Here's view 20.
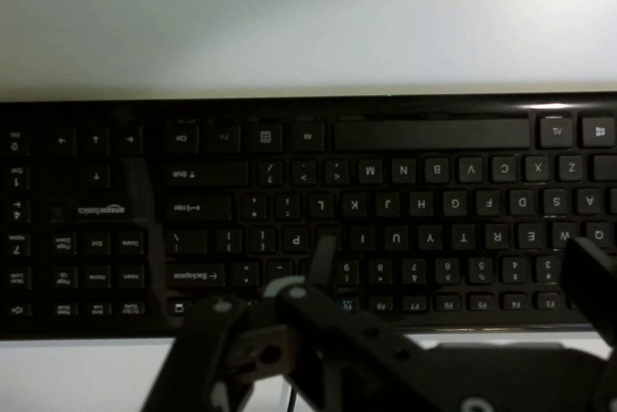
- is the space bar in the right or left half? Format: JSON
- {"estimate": "right"}
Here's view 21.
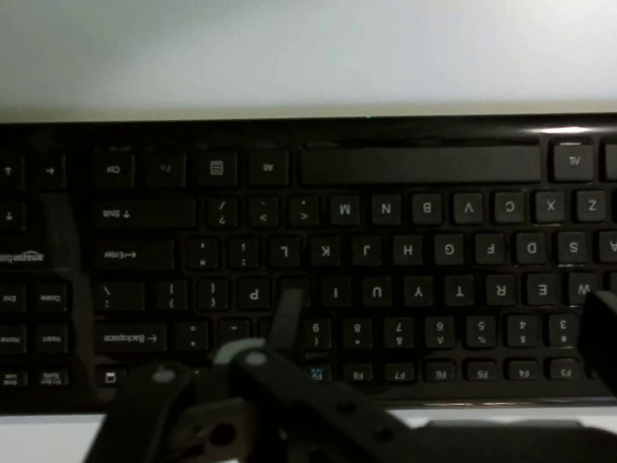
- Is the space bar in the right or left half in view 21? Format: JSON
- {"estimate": "right"}
